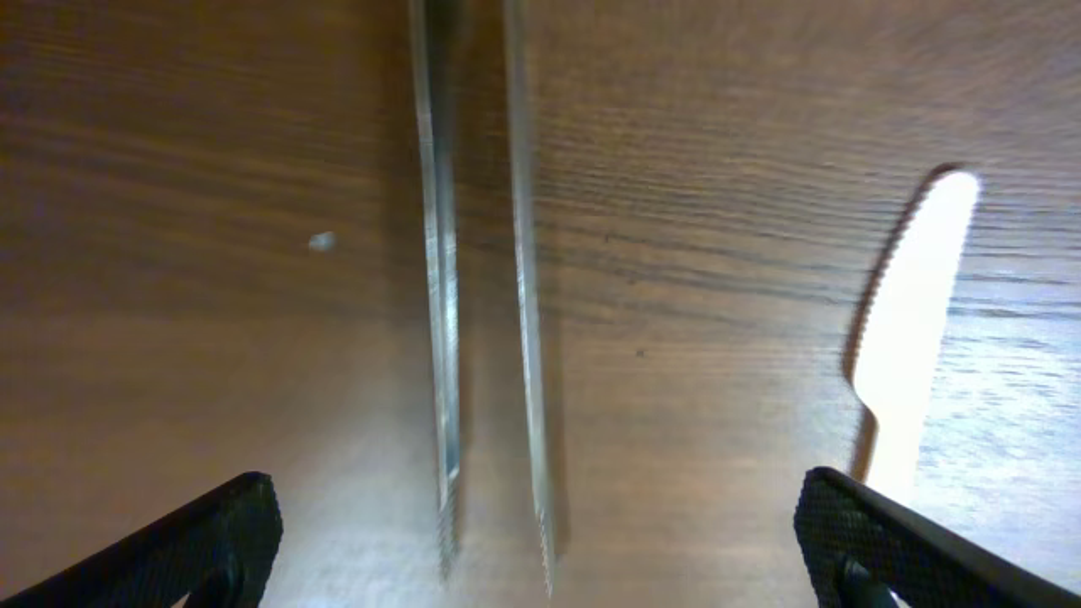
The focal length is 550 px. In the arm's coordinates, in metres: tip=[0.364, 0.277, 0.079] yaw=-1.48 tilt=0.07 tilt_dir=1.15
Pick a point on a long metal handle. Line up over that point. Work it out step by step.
Long metal handle: pixel (441, 103)
Where the gripper would land: (555, 299)
Offset right in the picture ≈ -0.032 m
Offset up in the picture ≈ 0.059 m
Picture right, in the arm's axes = (cos(yaw), sin(yaw)) = (cos(-1.48), sin(-1.48)) = (0.091, -0.996)
Picture up, in the arm's axes = (-sin(yaw), cos(yaw)) = (0.996, 0.091)
Move = offset right * picture right + offset up * picture up = -0.032 * (0.091, -0.996) + 0.059 * (0.996, 0.091) = (0.056, 0.037) m
New position = tip + move = (0.364, 0.277) + (0.056, 0.037) = (0.420, 0.314) m
Distance to move = sqrt(0.056^2 + 0.037^2) = 0.067 m
Lined up before the move (within 0.02 m)? 0.067 >= 0.02, so no
